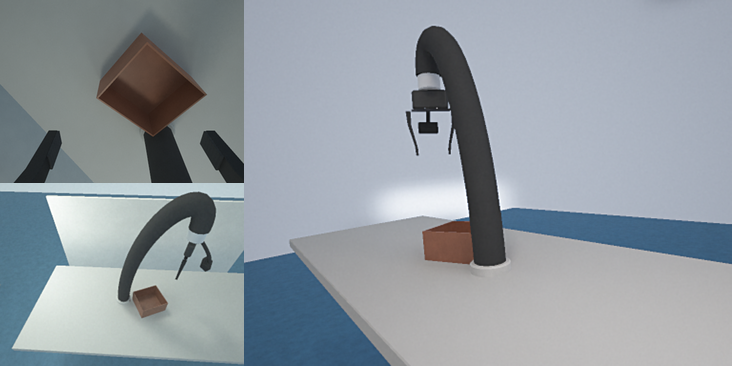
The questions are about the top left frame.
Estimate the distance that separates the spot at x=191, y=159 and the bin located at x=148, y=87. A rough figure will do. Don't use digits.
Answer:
two hundred eighty-six millimetres
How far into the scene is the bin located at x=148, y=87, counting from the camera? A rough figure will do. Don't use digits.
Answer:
three hundred ninety-five millimetres
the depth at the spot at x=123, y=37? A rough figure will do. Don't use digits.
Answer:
three hundred forty millimetres
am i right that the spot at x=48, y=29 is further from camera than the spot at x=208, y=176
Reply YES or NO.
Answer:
NO
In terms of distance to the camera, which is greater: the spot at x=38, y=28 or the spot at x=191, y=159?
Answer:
the spot at x=191, y=159
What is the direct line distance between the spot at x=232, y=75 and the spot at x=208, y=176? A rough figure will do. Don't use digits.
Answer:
three hundred fifty-one millimetres
